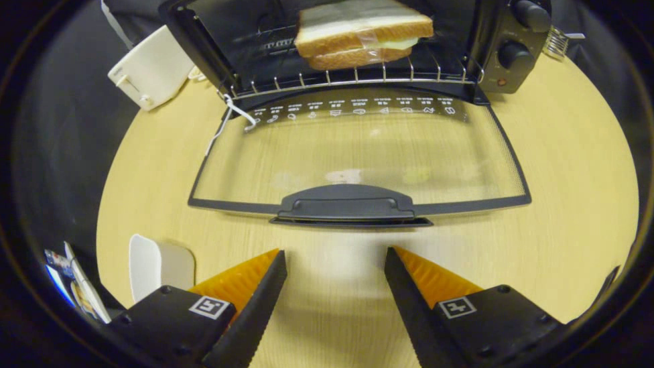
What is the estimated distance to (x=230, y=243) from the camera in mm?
179

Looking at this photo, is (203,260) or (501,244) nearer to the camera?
(501,244)

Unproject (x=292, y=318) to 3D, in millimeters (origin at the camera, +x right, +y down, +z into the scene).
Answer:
(-29, 125, 138)

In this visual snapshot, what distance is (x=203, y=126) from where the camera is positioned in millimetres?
264

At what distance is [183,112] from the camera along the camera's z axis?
0.297m

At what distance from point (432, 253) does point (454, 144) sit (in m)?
0.109

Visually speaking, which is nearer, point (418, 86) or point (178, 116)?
point (418, 86)

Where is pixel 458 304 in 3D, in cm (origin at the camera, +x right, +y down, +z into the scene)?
(5.3, 6.0, 6.3)

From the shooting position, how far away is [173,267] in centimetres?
17.2

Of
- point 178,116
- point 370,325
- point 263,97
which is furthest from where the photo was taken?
point 178,116

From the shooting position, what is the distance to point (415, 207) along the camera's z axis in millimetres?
124

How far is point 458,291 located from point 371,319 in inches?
3.11

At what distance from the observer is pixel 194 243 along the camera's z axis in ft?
0.609

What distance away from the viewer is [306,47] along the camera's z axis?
0.447 feet

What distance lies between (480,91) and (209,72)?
280 millimetres

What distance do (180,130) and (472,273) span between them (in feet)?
1.371

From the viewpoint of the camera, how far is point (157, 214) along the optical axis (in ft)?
0.702

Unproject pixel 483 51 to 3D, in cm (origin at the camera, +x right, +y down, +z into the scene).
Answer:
(13.5, -13.0, 11.2)

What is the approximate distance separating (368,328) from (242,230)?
5.61 inches

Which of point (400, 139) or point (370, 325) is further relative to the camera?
point (400, 139)

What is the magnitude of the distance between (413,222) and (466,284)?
2.42 inches

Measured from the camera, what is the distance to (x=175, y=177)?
23.2 centimetres

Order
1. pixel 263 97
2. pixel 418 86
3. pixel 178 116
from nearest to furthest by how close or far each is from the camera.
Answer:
pixel 418 86, pixel 263 97, pixel 178 116
